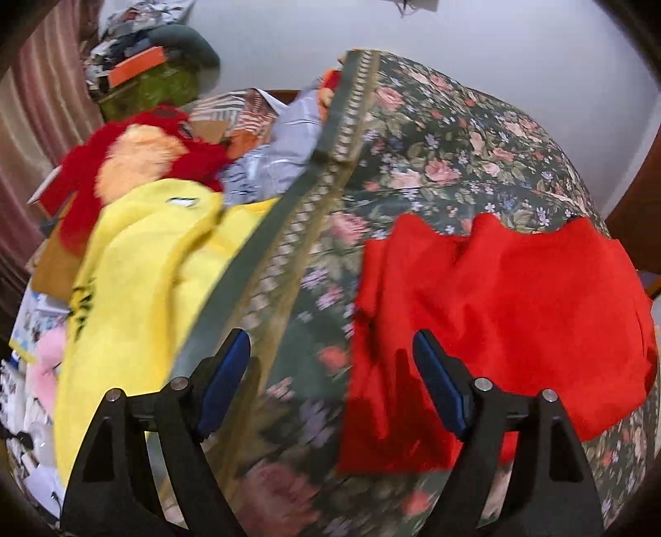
Where in the image can you see the red garment?
Answer: (508, 322)
Looking at this photo, what's the depth of the surface at (268, 322)? Measure in meters.
Answer: 0.173
Point to the yellow garment, then give the depth in meters.
Answer: (136, 297), 0.141 m
I need to know which is nearer the camera, the red plush toy or the surface at (246, 342).
Answer: surface at (246, 342)
Answer this for the image: the surface at (447, 284) closer to the camera than the surface at (249, 126)? Yes or no?
Answer: Yes.
